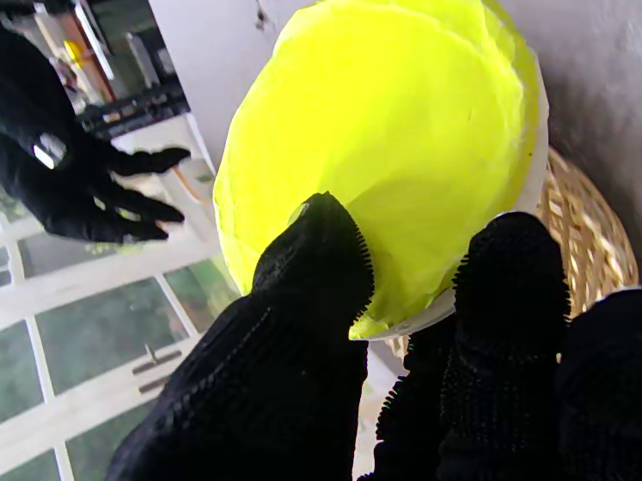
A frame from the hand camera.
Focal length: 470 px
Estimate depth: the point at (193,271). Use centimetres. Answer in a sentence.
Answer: That's 86.6 cm.
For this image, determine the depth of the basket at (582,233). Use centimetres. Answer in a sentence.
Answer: Its depth is about 21.4 cm.
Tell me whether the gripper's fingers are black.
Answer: Yes, they are black.
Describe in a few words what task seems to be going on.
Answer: Handling a round, bright item near a basket
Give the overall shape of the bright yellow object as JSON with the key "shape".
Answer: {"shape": "round"}
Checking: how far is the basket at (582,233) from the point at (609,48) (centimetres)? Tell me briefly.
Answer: Approximately 8.1 cm.
